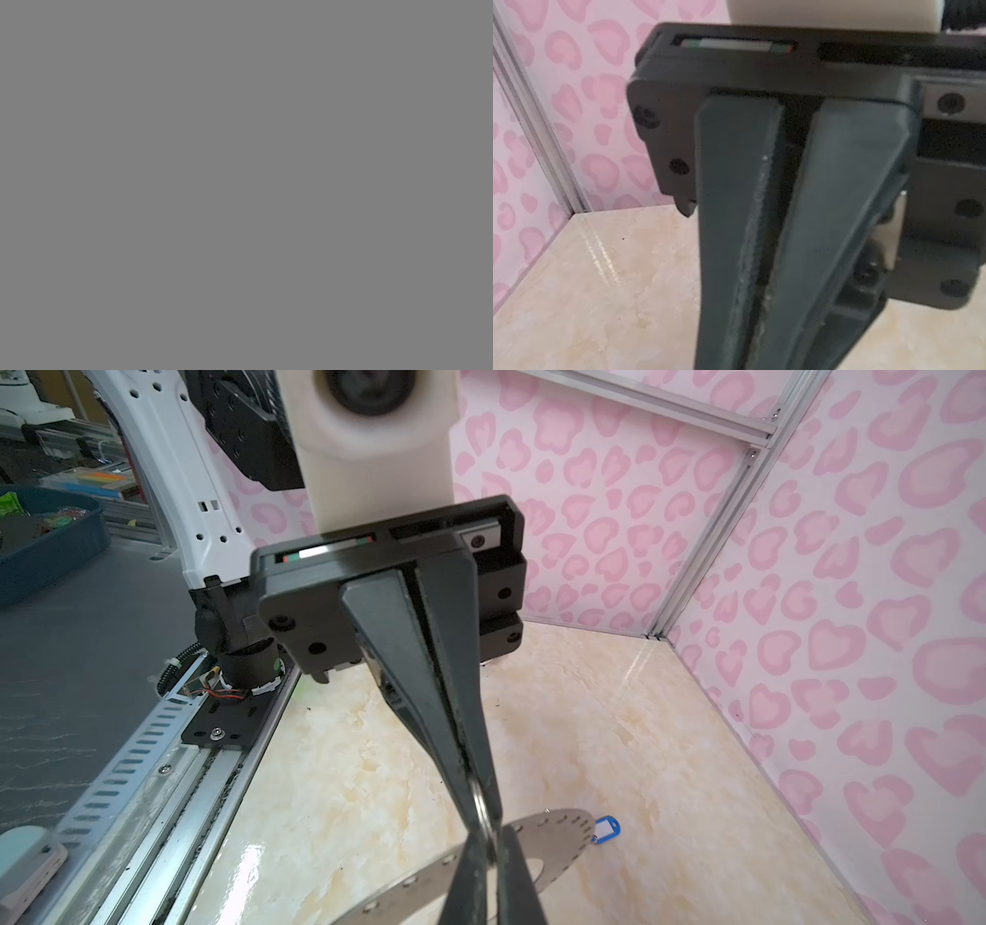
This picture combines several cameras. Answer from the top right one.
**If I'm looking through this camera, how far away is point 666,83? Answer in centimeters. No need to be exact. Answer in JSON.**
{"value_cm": 13}

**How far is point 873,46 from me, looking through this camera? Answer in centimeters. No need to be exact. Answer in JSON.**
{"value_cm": 13}

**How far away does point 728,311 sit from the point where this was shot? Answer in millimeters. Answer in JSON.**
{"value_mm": 102}

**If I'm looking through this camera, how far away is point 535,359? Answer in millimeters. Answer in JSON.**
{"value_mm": 574}

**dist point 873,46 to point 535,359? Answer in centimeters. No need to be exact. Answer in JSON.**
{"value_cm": 57}

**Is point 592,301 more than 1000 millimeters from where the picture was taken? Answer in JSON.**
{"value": false}

